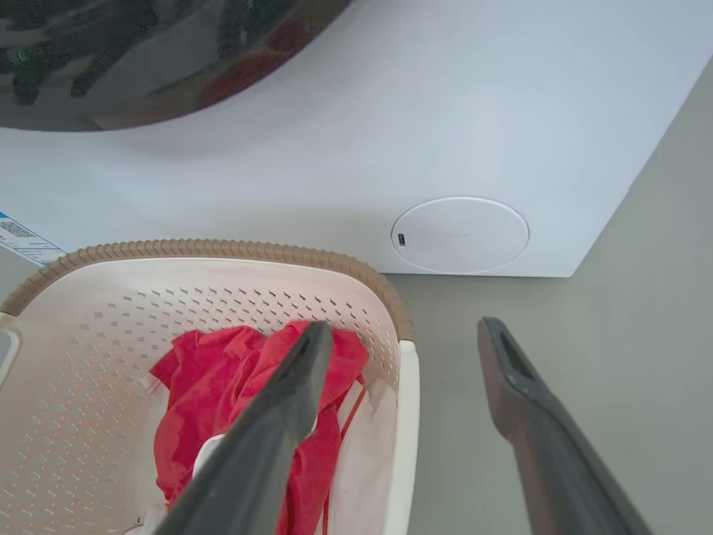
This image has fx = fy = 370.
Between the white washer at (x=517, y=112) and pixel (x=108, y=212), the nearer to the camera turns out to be the white washer at (x=517, y=112).
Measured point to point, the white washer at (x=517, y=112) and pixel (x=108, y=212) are 35.9 centimetres apart.
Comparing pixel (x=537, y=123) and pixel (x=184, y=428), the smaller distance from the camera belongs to pixel (x=537, y=123).
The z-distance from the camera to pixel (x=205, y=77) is 18.6 centimetres.
